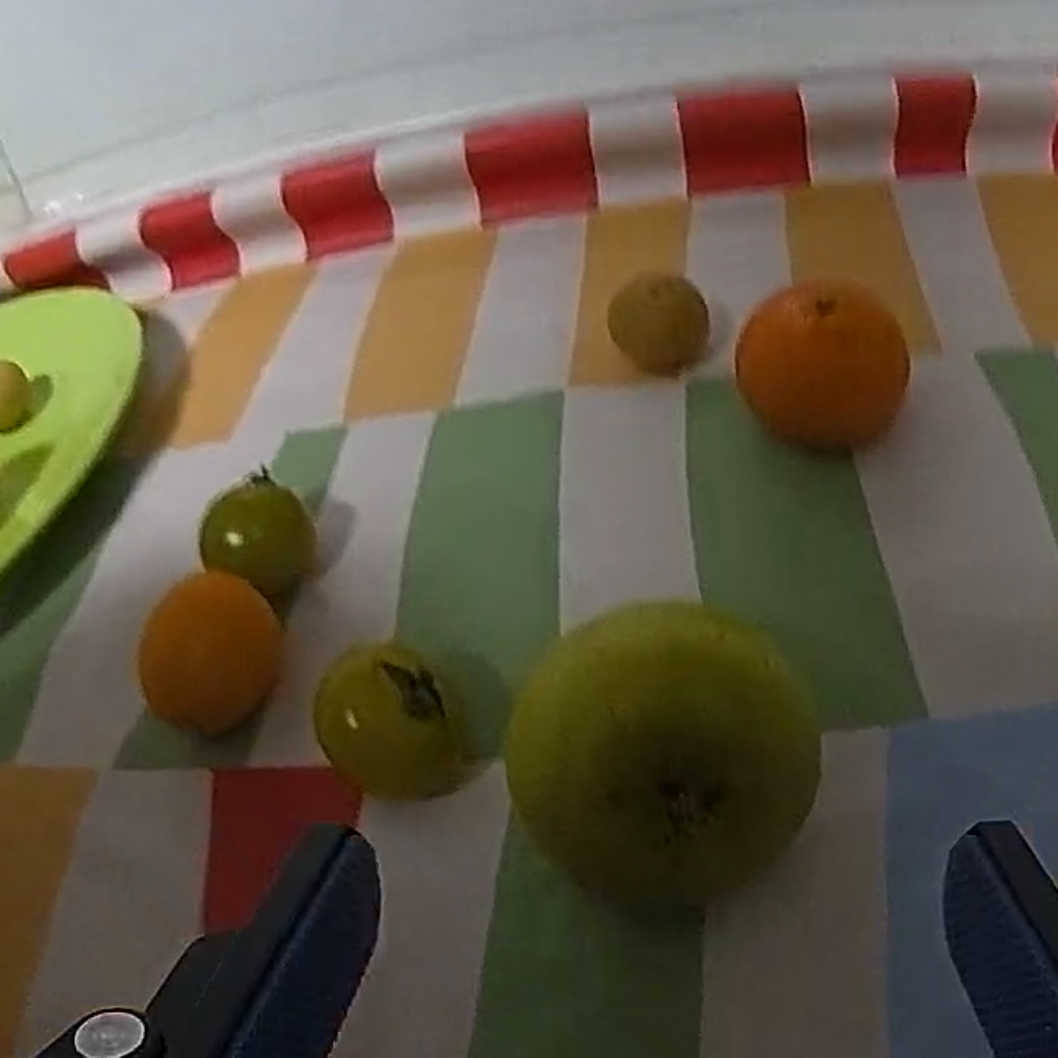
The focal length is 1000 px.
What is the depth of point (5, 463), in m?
0.287
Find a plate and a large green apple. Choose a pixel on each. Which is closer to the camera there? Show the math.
Plate: pixel (73, 343), depth ≈ 32.1 cm
Large green apple: pixel (660, 748), depth ≈ 14.1 cm
Compare the depths: 14.1 < 32.1
Closer: large green apple
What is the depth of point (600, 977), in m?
0.157
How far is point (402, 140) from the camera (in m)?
0.326
